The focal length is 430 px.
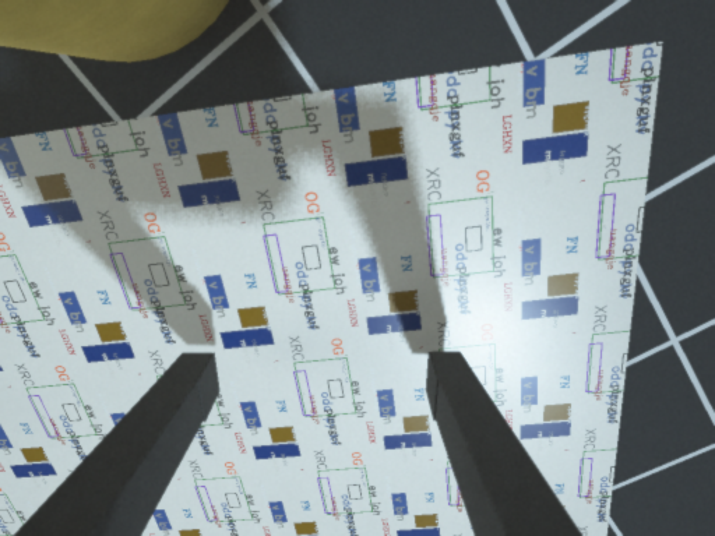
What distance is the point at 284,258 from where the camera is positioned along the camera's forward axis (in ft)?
0.442

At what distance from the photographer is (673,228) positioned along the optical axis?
0.127 meters

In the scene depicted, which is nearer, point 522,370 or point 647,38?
point 647,38

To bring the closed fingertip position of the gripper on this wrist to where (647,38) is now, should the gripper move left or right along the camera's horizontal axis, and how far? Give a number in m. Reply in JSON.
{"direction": "right", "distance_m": 0.085}

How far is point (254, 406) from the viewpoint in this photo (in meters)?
0.157

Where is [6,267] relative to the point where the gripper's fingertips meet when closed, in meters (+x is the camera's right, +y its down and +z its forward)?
(-0.103, -0.033, 0.004)

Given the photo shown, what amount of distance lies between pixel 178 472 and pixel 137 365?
51 millimetres

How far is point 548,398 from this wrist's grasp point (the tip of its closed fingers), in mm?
81

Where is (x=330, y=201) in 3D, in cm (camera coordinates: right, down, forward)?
(-0.8, -2.0, 12.7)

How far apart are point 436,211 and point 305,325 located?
0.187 feet

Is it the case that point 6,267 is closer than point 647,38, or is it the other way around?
point 647,38

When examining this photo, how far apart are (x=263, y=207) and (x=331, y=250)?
0.96 inches

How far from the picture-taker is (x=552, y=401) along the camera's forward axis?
151 mm

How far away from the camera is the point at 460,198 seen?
12.6cm

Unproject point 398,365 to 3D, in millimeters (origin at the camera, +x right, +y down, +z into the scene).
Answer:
(14, 34, 148)

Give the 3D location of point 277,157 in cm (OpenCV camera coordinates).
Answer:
(-2.3, -3.2, 12.3)

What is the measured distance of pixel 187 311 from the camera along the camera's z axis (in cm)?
14.3

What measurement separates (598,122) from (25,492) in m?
0.250

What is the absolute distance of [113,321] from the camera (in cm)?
14.5

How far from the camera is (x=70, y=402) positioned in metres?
0.159

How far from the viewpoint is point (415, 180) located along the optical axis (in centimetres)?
12.4

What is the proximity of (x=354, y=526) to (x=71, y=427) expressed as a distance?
4.66 inches

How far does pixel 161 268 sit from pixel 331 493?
11.0 centimetres
